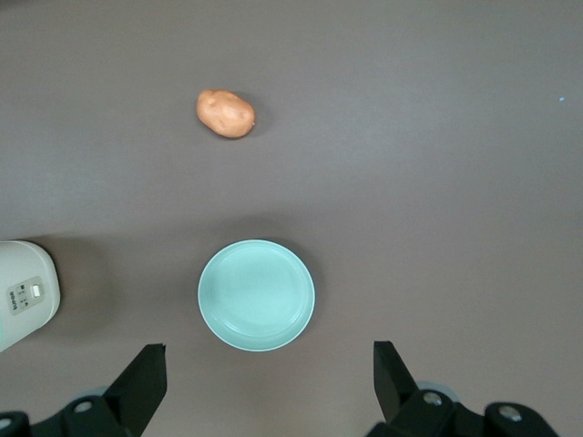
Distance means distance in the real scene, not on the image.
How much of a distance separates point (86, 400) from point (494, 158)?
0.643 metres

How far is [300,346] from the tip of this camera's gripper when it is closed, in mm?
512

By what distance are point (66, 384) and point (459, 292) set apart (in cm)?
74.2

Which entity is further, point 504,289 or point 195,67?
point 504,289

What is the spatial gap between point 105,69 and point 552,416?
1.004 meters

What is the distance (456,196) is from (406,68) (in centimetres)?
22.7

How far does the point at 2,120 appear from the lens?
58.8 cm

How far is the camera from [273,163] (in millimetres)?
591

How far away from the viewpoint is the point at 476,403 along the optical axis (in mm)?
646

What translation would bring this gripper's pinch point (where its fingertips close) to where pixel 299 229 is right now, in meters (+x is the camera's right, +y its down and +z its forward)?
(0.016, -0.035, 0.451)

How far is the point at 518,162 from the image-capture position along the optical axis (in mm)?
584

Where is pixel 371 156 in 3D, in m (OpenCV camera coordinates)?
(0.126, -0.105, 0.586)

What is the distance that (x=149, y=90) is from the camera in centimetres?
57.8

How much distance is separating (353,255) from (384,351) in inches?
19.31

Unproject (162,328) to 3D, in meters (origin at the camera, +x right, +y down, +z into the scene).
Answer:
(-0.241, 0.198, 0.634)

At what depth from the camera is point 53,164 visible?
1.957ft

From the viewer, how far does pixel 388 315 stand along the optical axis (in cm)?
62.4

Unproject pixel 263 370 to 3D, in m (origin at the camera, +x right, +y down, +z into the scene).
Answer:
(-0.059, 0.279, 0.642)

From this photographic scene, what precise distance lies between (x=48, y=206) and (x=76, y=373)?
0.315 metres

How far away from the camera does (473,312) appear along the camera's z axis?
62.1 centimetres

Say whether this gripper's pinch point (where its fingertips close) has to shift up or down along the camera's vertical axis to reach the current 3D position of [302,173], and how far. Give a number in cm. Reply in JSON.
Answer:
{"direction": "up", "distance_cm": 13.0}

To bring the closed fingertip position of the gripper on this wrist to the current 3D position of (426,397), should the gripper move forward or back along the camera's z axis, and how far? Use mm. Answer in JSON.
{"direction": "back", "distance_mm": 61}

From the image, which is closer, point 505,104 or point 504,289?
point 505,104

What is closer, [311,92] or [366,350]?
[311,92]

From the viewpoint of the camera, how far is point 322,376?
0.642 m
